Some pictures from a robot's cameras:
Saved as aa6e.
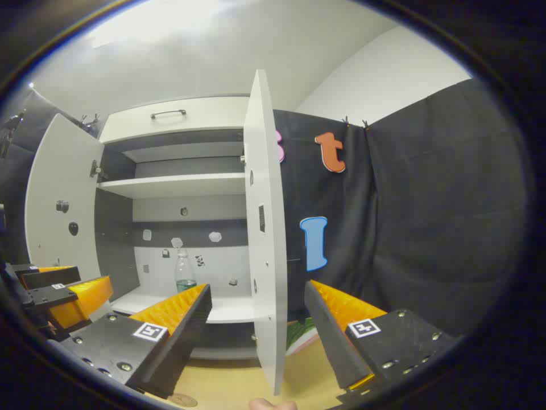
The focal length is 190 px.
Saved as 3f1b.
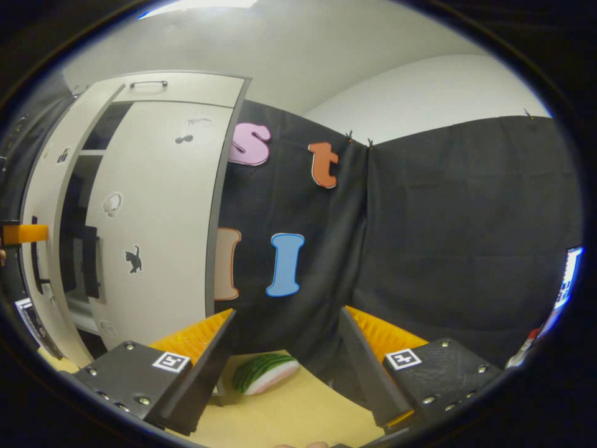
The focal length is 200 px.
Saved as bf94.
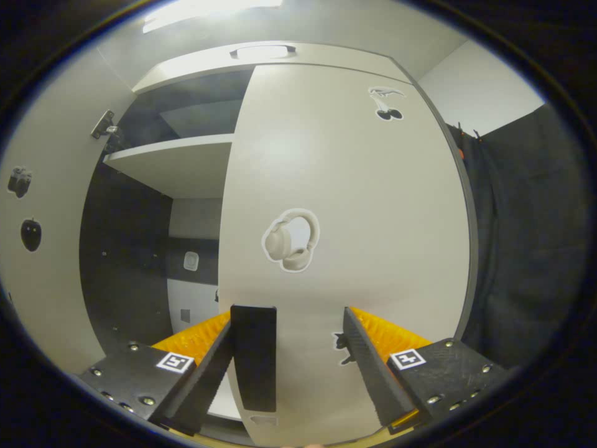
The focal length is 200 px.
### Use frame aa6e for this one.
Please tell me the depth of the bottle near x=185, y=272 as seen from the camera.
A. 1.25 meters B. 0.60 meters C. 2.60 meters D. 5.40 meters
B.

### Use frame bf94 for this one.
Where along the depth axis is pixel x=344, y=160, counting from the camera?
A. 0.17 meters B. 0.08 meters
A.

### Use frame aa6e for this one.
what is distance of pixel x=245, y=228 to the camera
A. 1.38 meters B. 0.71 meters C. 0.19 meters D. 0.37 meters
B.

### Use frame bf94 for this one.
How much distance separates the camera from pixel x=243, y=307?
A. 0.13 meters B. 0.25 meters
A.

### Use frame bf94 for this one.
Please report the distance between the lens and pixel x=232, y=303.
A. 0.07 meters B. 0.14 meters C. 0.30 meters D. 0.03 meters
B.

